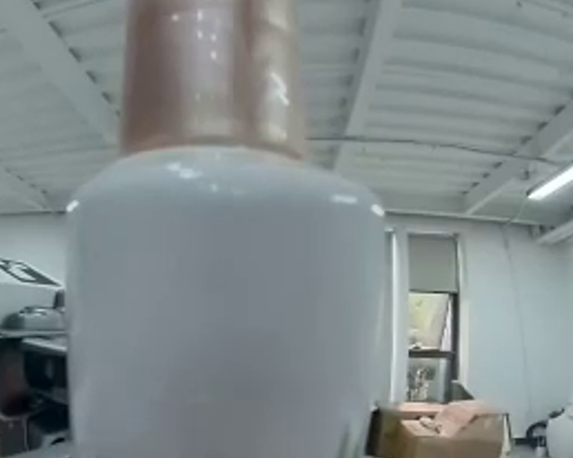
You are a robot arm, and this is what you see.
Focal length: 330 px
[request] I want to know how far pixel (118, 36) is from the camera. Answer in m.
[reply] 2.03
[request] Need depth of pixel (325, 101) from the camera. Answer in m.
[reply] 2.86
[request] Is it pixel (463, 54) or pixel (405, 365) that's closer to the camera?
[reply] pixel (463, 54)
